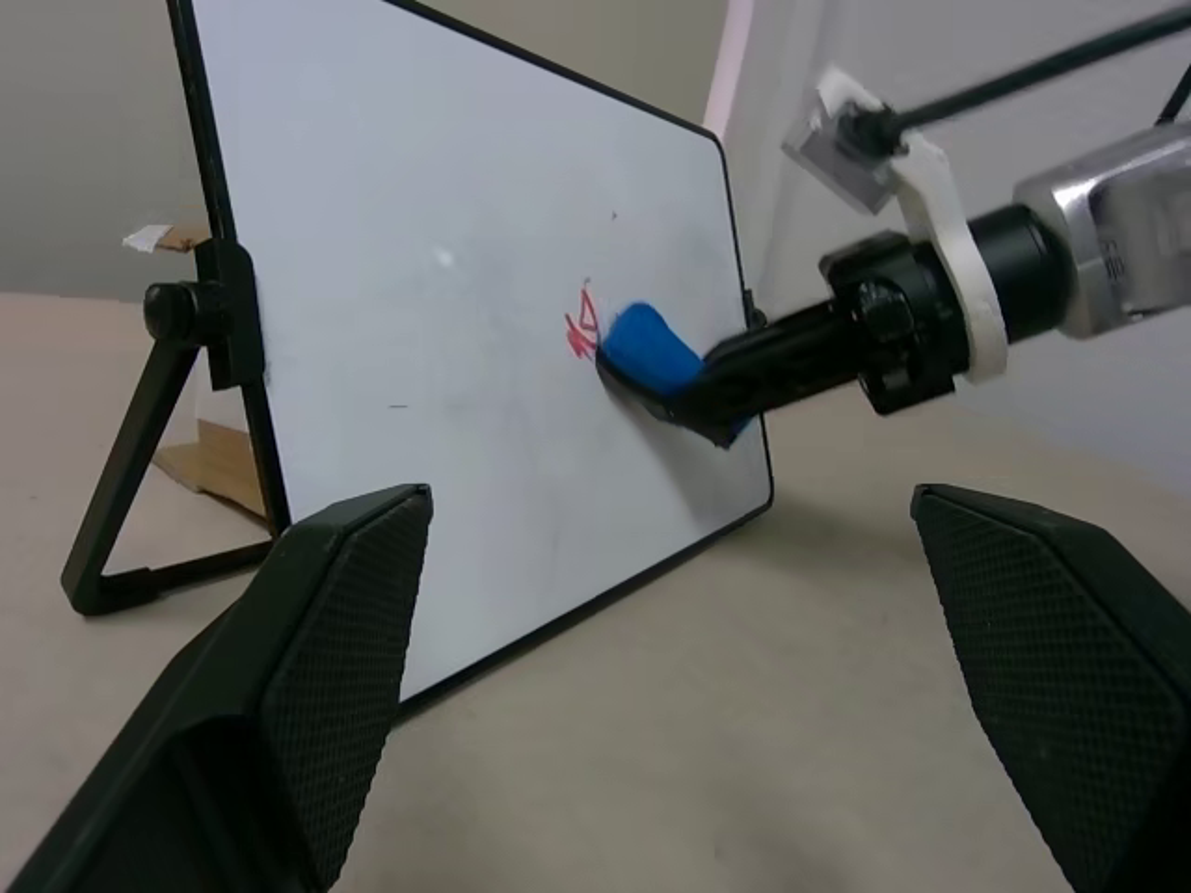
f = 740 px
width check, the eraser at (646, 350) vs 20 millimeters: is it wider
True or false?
true
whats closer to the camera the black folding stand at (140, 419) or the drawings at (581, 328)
Between the black folding stand at (140, 419) and the drawings at (581, 328), the lens is nearest to the black folding stand.
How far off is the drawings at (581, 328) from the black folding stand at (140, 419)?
A string stretched from the black folding stand at (140, 419) to the drawings at (581, 328) would measure 143 millimeters.
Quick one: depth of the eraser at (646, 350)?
In camera coordinates, the eraser at (646, 350) has a depth of 275 millimeters.
